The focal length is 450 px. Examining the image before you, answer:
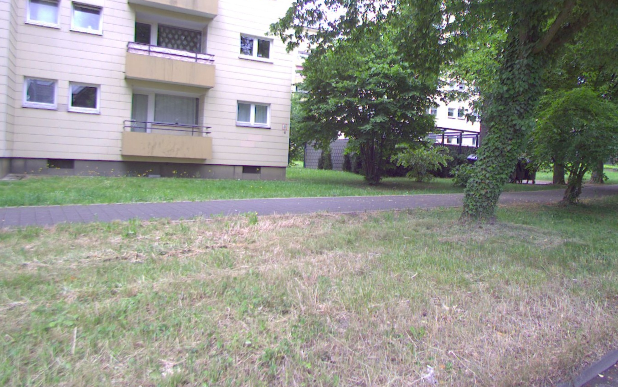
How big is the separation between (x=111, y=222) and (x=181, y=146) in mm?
10103

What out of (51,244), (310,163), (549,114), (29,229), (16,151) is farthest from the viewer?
(310,163)

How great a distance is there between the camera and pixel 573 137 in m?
9.69

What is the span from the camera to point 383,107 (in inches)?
627

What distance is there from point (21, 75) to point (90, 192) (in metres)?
7.17

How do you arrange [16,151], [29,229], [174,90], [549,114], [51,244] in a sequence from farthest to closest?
[174,90]
[16,151]
[549,114]
[29,229]
[51,244]

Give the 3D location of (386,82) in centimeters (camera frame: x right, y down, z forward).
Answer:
(278, -382, 1584)

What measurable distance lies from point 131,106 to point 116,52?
2096 mm

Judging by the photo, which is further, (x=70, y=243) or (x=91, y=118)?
(x=91, y=118)

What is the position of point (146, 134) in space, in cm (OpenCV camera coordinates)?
(-570, -201, 1627)

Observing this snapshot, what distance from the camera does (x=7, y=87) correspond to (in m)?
13.9

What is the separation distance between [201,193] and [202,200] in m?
1.15

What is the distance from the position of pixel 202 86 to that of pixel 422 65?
403 inches

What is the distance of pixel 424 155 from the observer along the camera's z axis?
69.4 feet

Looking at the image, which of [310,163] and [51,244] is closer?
[51,244]

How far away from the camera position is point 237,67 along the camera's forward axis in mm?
18166

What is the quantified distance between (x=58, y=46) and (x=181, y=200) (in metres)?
8.98

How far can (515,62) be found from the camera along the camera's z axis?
687 cm

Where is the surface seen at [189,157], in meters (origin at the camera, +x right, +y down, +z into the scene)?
(-4.55, -1.34, 17.64)

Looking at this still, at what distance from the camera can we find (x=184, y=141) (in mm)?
16808

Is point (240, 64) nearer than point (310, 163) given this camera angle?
Yes

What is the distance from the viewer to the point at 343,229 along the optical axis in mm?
7077

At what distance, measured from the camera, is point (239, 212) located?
27.5 feet
